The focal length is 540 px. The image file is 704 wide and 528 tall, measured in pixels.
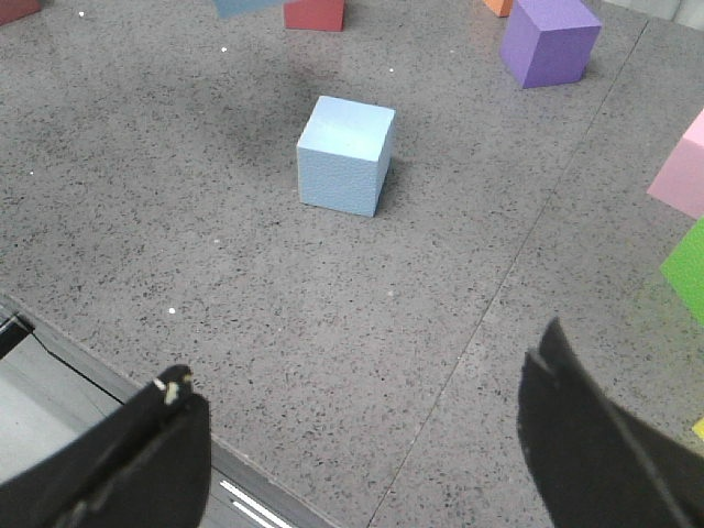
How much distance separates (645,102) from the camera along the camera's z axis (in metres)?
0.518

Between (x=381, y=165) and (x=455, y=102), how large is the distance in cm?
16.0

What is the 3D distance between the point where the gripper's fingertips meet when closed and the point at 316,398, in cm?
22.1

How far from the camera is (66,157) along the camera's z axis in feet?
1.464

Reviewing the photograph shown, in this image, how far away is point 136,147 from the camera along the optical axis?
0.456 meters

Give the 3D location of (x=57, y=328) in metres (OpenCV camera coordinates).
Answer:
(-0.188, 0.050, 0.352)

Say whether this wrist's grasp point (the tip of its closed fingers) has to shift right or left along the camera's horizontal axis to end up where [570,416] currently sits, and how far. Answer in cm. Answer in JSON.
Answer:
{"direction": "right", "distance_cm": 3.4}

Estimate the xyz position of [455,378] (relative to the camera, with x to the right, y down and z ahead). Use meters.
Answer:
(0.067, 0.080, 0.339)

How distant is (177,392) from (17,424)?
4.220ft

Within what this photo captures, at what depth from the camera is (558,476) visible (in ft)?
0.317

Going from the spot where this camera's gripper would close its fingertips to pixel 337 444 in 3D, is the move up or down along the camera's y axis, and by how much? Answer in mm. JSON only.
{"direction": "down", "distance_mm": 79}

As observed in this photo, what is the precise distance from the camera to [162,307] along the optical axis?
36.4cm

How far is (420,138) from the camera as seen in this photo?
1.564 feet

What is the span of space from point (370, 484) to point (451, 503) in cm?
4.5

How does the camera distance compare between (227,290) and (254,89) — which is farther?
(254,89)

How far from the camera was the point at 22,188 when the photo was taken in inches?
16.71

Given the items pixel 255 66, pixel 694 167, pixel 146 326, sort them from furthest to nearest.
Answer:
pixel 255 66, pixel 694 167, pixel 146 326

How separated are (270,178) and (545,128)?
0.252 metres

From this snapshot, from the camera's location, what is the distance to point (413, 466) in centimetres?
30.6

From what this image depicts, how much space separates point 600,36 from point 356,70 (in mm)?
272

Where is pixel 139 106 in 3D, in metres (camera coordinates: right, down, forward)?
(-0.188, -0.130, 0.489)

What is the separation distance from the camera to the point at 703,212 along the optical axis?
1.384 feet

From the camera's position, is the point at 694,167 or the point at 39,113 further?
the point at 39,113

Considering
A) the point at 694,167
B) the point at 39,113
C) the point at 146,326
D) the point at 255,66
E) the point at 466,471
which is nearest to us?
the point at 466,471

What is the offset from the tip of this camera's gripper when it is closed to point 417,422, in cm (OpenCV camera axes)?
(3.8, 7.0, 20.5)

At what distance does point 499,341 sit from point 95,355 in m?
0.259

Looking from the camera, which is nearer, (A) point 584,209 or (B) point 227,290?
(B) point 227,290
